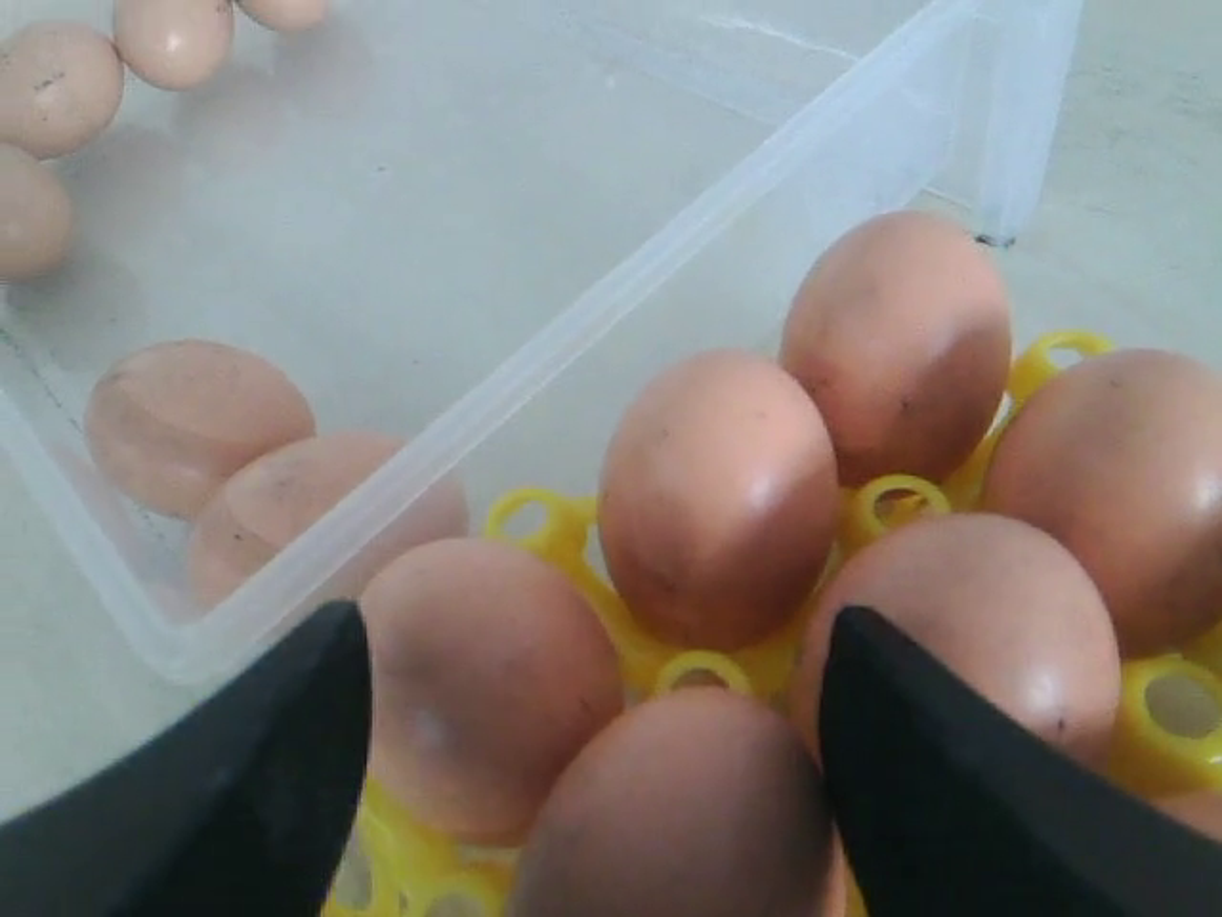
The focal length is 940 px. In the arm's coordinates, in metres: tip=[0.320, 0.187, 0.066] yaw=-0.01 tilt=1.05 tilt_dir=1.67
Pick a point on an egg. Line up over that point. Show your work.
Egg: pixel (678, 803)
Where the gripper would land: (626, 726)
Gap right in the picture ≈ 0.009 m
Gap up in the picture ≈ -0.019 m
Picture right, in the arm's axes = (cos(yaw), sin(yaw)) = (cos(-0.01), sin(-0.01)) = (1.000, -0.010)
Picture up, in the arm's axes = (-sin(yaw), cos(yaw)) = (0.010, 1.000)
Move = gap right * picture right + gap up * picture up = 0.009 * (1.000, -0.010) + (-0.019) * (0.010, 1.000) = (0.009, -0.019) m
Target = tip + move = (0.320, 0.187) + (0.009, -0.019) = (0.329, 0.168) m
Distance to move = sqrt(0.009^2 + (-0.019)^2) = 0.021 m
Lined up before moving (within 0.02 m)? 0.021 >= 0.02, so no
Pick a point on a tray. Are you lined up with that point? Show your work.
Tray: pixel (877, 503)
Where the gripper would land: (626, 726)
Gap right in the picture ≈ 0.043 m
Gap up in the picture ≈ 0.041 m
Picture right, in the arm's axes = (cos(yaw), sin(yaw)) = (cos(-0.01), sin(-0.01)) = (1.000, -0.010)
Picture up, in the arm's axes = (-sin(yaw), cos(yaw)) = (0.010, 1.000)
Move = gap right * picture right + gap up * picture up = 0.043 * (1.000, -0.010) + 0.041 * (0.010, 1.000) = (0.043, 0.041) m
Target = tip + move = (0.320, 0.187) + (0.043, 0.041) = (0.363, 0.228) m
Distance to move = sqrt(0.043^2 + 0.041^2) = 0.059 m
Lined up (within 0.02 m)? 0.059 >= 0.02, so no
